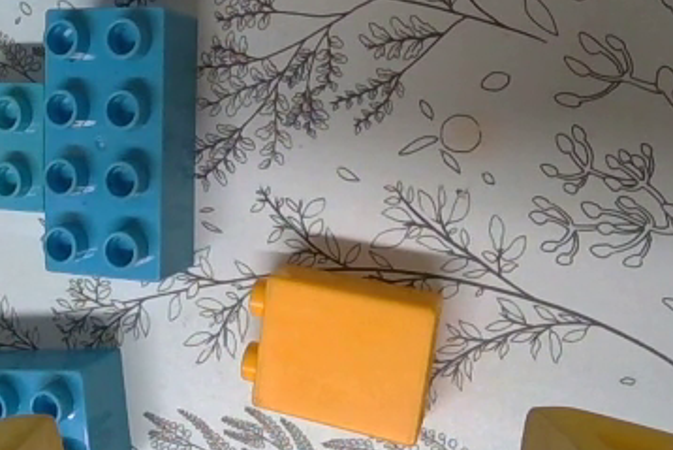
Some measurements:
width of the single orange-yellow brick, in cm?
Approximately 3.9 cm.
